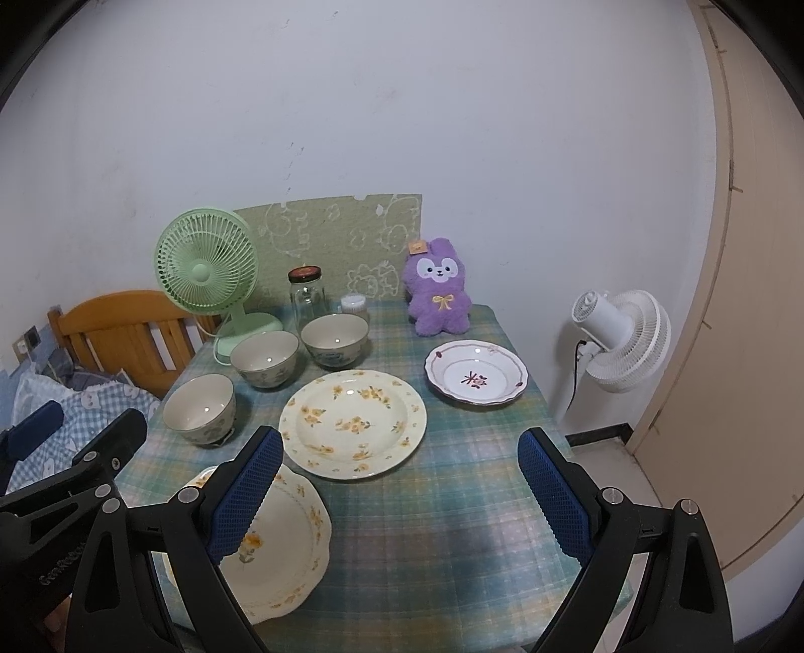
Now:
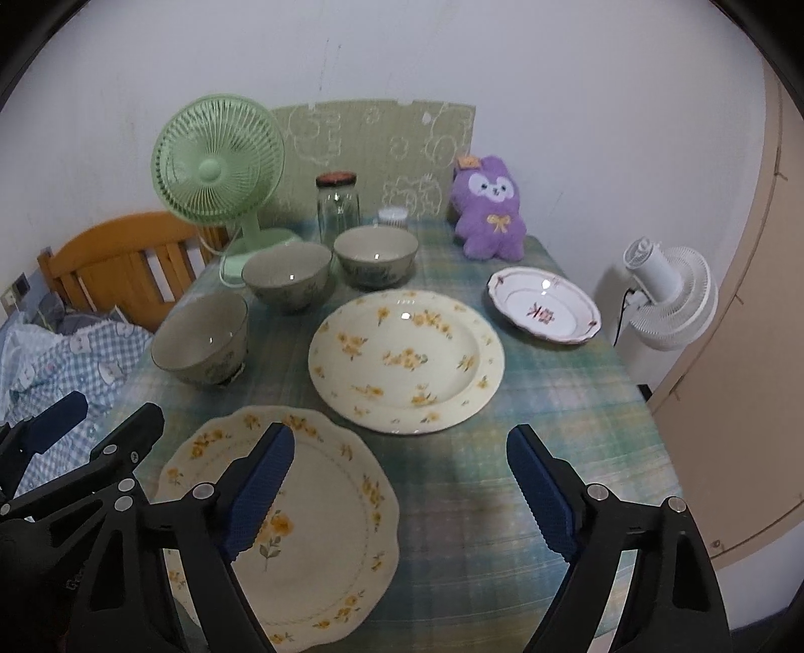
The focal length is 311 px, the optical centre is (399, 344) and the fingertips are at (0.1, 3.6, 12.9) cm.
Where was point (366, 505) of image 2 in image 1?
[312, 527]
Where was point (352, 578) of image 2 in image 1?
[298, 576]
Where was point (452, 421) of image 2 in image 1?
[375, 471]
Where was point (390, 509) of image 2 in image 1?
[326, 529]
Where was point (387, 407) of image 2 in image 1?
[332, 460]
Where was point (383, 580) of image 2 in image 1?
[317, 576]
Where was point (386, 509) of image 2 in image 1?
[323, 529]
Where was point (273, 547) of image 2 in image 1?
[248, 556]
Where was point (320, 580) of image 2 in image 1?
[278, 578]
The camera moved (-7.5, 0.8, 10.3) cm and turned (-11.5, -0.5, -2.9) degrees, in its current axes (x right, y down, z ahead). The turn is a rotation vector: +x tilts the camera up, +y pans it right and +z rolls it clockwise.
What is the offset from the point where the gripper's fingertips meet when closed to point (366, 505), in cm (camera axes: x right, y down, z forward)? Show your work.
Match in image 1: (312, 527)
Lens distortion: too large to triangulate
Depth by eye ≈ 21.6 cm
Right of the camera ≈ -2.6 cm
Down from the camera ≈ 12.5 cm
From the fingertips = (right, down, depth) - fingertips = (-2.6, 12.5, 21.6) - (0.1, 3.6, 12.9) = (-2.7, 8.9, 8.7) cm
If I closed now, would that point be between the fingertips? no
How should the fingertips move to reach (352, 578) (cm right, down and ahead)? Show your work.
Match in image 1: (298, 576)
Lens distortion: too large to triangulate
Depth by eye ≈ 17.5 cm
Right of the camera ≈ -3.4 cm
Down from the camera ≈ 16.9 cm
From the fingertips = (right, down, depth) - fingertips = (-3.4, 16.9, 17.5) - (0.1, 3.6, 12.9) = (-3.5, 13.3, 4.6) cm
If I closed now, would that point be between the fingertips? no
